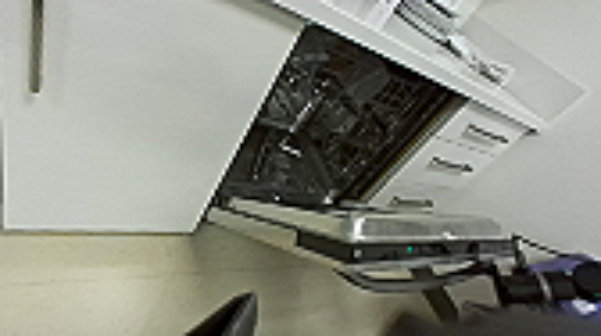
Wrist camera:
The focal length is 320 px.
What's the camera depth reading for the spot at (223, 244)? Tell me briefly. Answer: Somewhere near 47 inches.
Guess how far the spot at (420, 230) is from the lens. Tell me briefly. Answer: Approximately 23 inches.
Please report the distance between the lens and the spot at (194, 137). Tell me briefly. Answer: About 28 inches.
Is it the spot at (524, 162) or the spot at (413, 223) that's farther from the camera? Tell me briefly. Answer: The spot at (524, 162), it's more distant.
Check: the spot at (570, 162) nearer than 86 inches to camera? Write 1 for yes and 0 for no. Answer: 1
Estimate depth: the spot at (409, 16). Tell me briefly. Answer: 45 inches, roughly.
